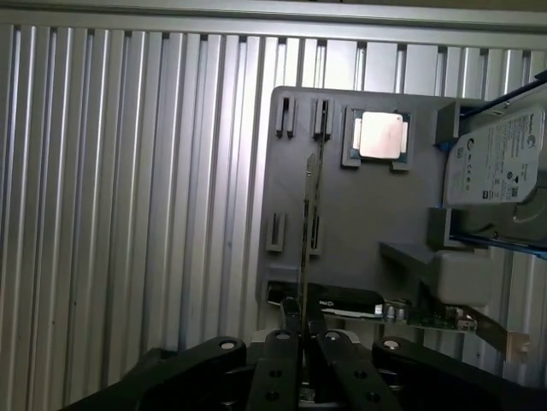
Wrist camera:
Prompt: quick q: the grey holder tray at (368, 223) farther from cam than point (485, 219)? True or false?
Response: True

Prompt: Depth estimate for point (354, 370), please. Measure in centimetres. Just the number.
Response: 8.5

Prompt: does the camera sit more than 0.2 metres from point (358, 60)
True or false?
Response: True

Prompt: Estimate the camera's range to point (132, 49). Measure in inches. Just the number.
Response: 13.4

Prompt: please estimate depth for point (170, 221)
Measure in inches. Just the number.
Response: 13.4

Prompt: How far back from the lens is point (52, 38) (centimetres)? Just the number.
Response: 34.8

